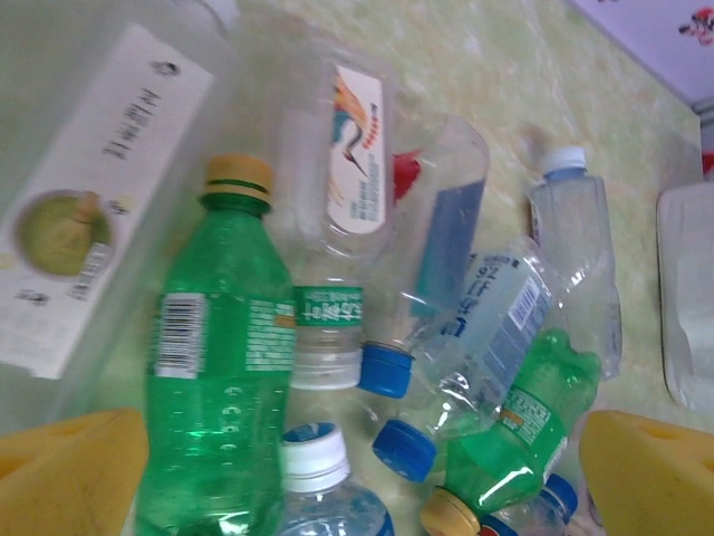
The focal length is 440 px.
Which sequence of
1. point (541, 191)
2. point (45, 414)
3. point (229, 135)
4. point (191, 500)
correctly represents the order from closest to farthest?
1. point (45, 414)
2. point (191, 500)
3. point (229, 135)
4. point (541, 191)

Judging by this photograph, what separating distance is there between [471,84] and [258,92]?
0.187m

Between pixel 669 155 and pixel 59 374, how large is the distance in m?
0.664

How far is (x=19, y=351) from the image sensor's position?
0.423 feet

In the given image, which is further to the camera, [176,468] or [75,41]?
[75,41]

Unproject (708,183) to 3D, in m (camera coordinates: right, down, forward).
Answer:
(0.388, -0.093, 0.479)

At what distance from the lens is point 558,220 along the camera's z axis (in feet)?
1.123

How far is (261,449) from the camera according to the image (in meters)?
0.170

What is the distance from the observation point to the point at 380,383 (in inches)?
8.76

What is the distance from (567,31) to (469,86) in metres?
0.187

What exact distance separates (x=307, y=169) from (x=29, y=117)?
12.0 centimetres

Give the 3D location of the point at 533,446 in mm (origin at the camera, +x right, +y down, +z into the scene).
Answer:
(102, 103, 251)

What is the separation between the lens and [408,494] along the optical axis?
27.0 cm

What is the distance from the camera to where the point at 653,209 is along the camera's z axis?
50.5cm

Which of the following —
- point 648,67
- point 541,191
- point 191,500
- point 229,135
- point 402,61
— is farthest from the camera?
point 648,67

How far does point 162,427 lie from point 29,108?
14.6cm

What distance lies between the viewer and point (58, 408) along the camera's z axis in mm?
135

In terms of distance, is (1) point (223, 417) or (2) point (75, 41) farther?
(2) point (75, 41)

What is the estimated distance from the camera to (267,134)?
24.6 centimetres

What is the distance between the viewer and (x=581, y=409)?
288 mm

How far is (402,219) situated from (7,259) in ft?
0.544

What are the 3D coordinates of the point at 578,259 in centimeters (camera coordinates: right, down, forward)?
(16.8, -0.6, 33.1)

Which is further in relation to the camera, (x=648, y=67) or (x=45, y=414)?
(x=648, y=67)
